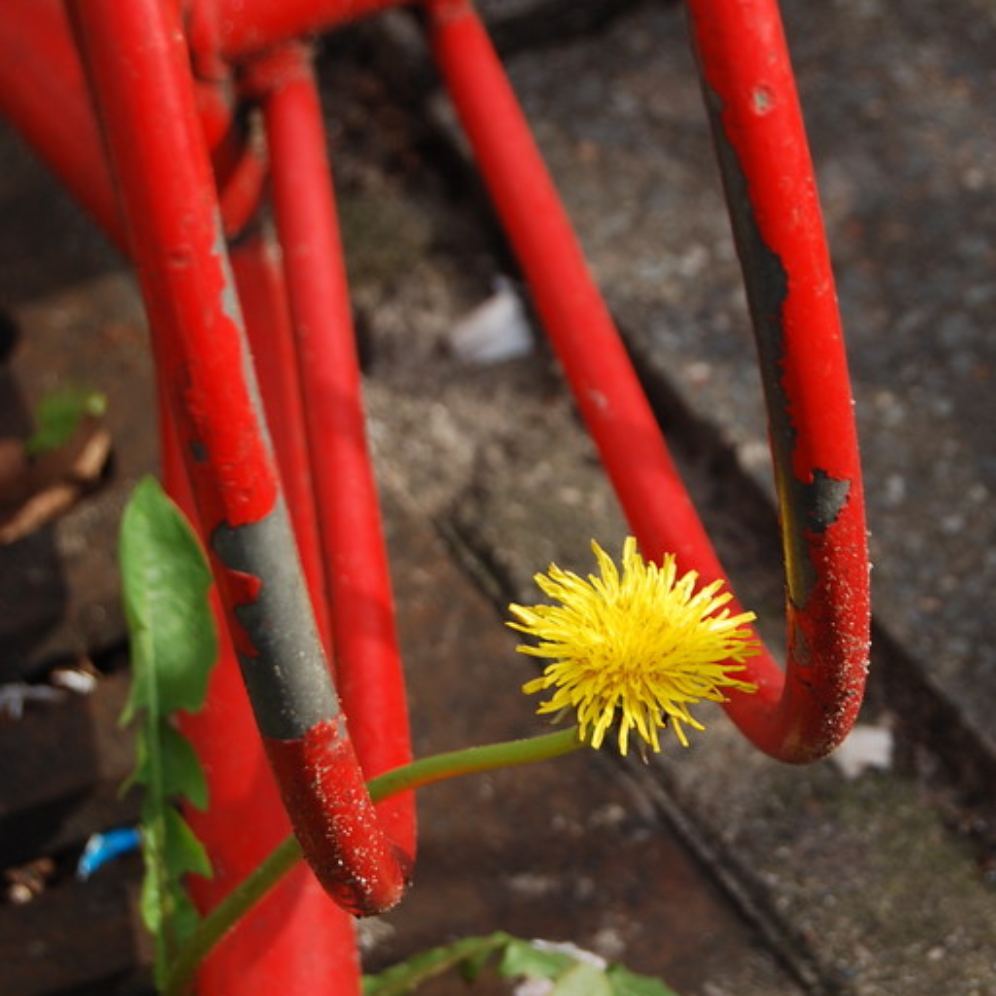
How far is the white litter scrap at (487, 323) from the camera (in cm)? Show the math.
Endpoints: (460, 362), (522, 299)
Actual size ~ 2.8 cm
Size in pixels = sqrt((522 - 460)**2 + (362 - 299)**2) = 88 px
Focal length ~ 4510 px
Depth = focal length * actual size / size in pixels = 4510 * 2.8 / 88 = 143.5 cm
